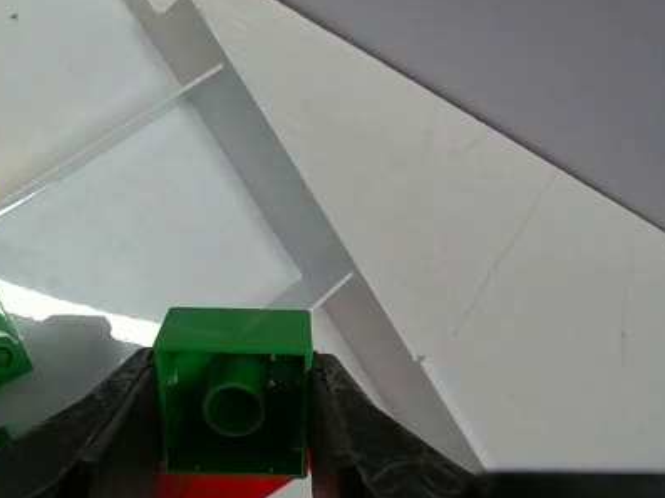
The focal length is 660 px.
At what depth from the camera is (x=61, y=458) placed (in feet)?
0.26

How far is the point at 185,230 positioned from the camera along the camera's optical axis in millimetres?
227

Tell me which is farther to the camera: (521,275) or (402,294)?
(521,275)

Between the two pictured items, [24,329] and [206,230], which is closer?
[24,329]

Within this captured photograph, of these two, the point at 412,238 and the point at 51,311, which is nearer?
the point at 51,311

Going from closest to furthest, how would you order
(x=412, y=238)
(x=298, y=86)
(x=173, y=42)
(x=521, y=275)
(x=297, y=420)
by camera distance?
(x=297, y=420) → (x=173, y=42) → (x=298, y=86) → (x=412, y=238) → (x=521, y=275)

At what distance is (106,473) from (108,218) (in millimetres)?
140

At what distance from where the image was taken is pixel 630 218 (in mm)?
375

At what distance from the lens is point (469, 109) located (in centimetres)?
31.3

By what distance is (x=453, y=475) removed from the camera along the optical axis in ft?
0.26

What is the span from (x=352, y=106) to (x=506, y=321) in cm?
12.4

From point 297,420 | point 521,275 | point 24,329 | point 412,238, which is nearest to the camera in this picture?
point 297,420

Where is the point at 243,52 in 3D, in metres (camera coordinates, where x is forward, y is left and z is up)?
(0.251, 0.034, 0.074)

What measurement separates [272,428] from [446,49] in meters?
0.22

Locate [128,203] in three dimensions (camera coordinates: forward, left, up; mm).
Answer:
(217, 69, 15)

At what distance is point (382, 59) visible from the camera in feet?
0.94

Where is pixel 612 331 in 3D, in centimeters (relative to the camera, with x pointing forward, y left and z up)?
(35.9, -14.6, -4.4)

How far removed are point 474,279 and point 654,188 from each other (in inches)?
5.02

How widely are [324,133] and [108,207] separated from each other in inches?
3.75

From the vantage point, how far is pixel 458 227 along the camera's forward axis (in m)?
0.30

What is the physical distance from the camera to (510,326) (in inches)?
12.50

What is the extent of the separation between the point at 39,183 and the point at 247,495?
0.11 meters

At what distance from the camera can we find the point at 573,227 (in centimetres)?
34.9
